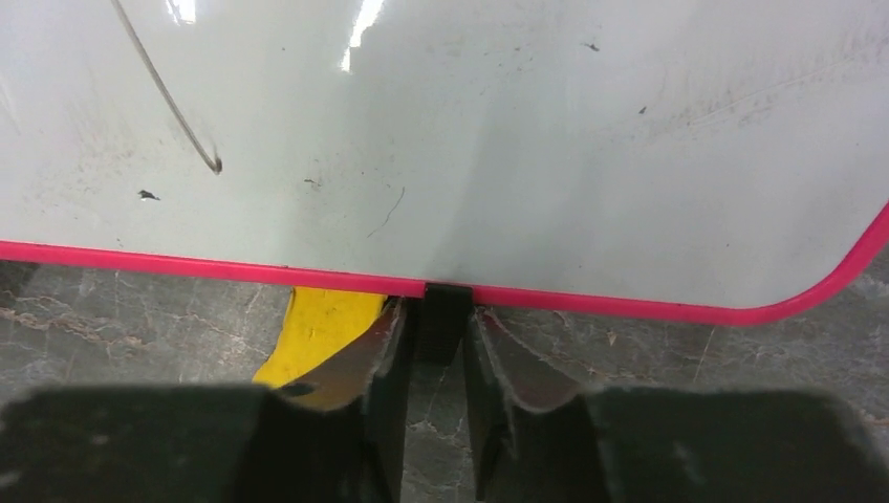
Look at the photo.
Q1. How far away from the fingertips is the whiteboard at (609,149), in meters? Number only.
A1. 0.073

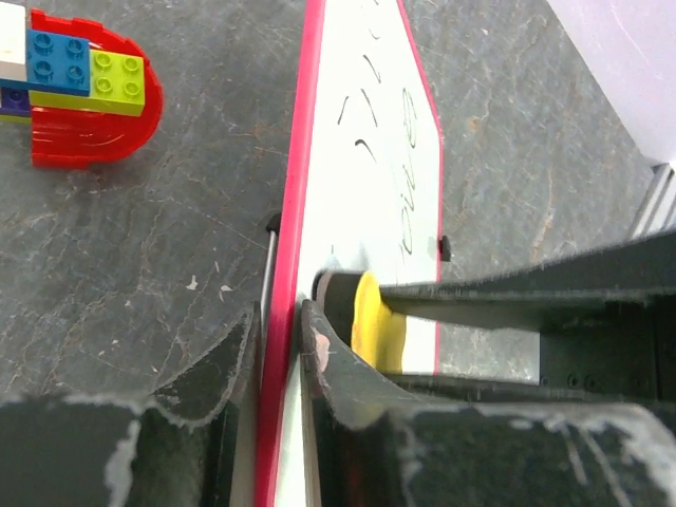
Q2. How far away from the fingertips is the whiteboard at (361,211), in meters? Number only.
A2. 0.074

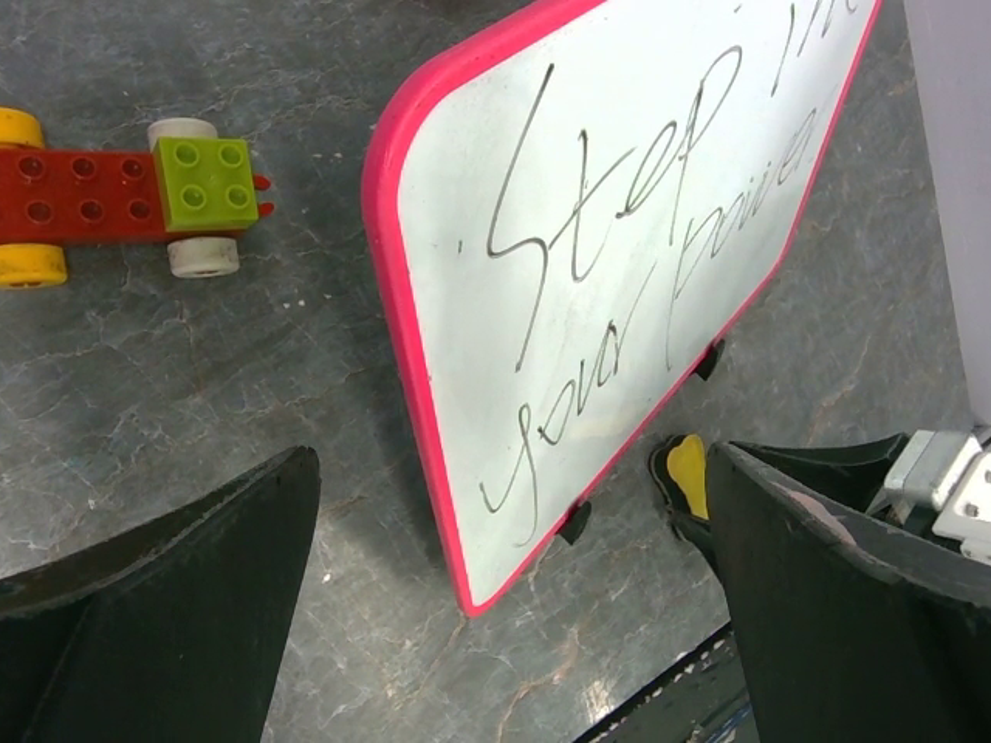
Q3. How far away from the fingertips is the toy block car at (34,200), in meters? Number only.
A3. 0.207

